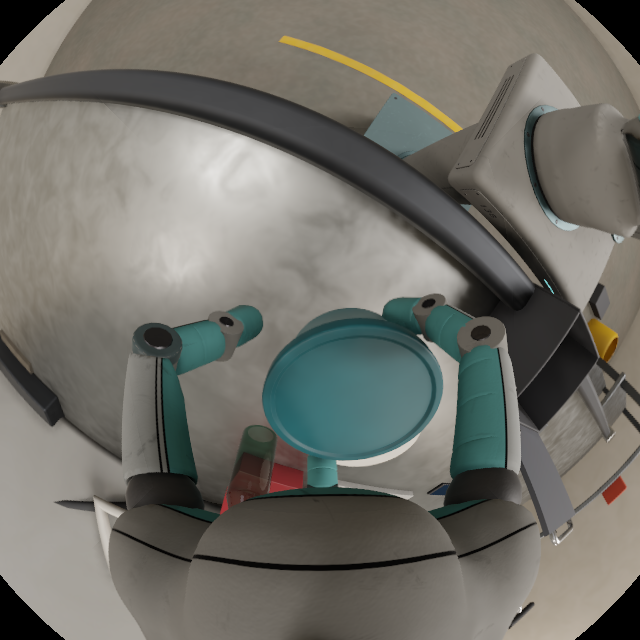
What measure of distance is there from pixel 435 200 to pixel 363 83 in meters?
1.103

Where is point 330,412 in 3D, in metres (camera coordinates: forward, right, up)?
(0.133, 0.006, -0.052)

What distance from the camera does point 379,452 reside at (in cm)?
14.7

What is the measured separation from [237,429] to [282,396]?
35.5cm

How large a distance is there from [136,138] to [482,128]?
44.4 centimetres

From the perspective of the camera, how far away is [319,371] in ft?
0.397

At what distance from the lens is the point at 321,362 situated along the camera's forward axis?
0.390 feet

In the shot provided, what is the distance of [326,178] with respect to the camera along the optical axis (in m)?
0.240

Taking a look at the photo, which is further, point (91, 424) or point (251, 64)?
point (251, 64)

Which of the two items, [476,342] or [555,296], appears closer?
[476,342]

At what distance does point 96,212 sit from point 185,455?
40.4 cm

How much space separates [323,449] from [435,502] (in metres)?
0.808

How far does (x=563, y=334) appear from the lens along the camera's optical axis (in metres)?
0.180

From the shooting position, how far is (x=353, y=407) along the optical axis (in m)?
0.131

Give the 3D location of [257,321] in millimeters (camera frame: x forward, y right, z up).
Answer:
(142, -37, -1)

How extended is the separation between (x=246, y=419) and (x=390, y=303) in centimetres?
36.1

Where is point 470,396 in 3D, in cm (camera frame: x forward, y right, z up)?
(6.7, 4.9, -2.5)

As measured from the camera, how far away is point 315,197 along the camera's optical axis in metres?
0.250

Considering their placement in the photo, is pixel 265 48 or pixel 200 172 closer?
pixel 200 172

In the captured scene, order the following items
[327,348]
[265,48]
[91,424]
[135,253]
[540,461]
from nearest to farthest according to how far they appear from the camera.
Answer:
[327,348], [540,461], [135,253], [91,424], [265,48]

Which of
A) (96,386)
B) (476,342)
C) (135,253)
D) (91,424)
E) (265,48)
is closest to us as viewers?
(476,342)

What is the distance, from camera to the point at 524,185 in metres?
0.180

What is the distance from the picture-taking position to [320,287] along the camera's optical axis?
0.296 m
